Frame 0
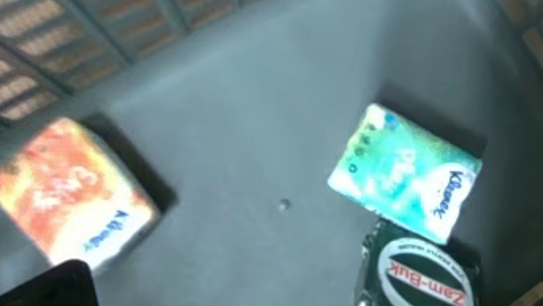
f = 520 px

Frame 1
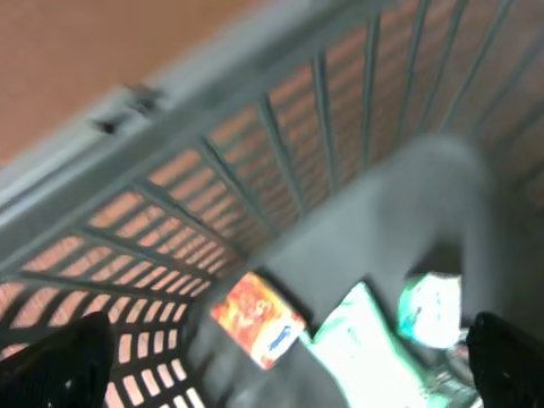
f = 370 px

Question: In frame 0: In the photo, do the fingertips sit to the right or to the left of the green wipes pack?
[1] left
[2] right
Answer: [1] left

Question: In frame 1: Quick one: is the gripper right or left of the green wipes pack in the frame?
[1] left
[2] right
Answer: [1] left

